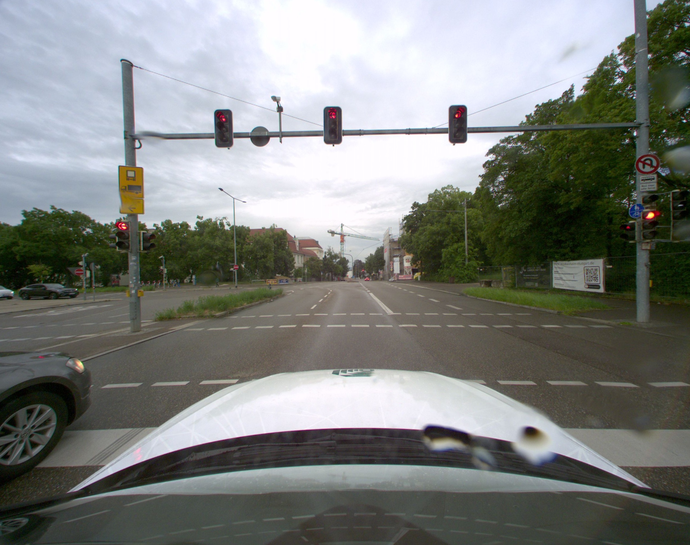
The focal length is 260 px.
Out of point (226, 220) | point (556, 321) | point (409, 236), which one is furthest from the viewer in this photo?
point (226, 220)

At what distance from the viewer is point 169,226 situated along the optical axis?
49397 millimetres

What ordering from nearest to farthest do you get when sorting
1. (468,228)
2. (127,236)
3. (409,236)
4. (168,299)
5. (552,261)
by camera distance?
(552,261) < (168,299) < (468,228) < (409,236) < (127,236)

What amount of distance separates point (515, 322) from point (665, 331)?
126 inches

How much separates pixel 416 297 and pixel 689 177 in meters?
12.9

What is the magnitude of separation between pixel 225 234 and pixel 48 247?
975 inches

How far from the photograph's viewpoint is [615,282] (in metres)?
14.2

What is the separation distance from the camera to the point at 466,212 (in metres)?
33.9

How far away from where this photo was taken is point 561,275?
16.2 m

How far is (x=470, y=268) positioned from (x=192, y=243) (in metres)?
51.1

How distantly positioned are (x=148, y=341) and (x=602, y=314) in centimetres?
1391

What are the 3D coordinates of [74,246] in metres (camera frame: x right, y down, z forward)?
(-45.24, -3.95, 42.38)

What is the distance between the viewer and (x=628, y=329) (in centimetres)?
693

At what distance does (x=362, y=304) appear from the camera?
40.5 feet

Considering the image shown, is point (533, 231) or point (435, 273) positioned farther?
point (435, 273)

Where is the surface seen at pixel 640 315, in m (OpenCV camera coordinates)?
(8.57, 1.29, 7.62)

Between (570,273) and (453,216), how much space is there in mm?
24521

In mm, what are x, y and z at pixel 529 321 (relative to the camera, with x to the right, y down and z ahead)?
(5591, 1564, 8045)

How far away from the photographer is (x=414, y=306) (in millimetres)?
11852

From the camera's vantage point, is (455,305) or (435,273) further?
(435,273)

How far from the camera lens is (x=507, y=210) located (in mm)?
18551

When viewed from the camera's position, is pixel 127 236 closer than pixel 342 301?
No

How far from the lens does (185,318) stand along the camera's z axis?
32.1 feet
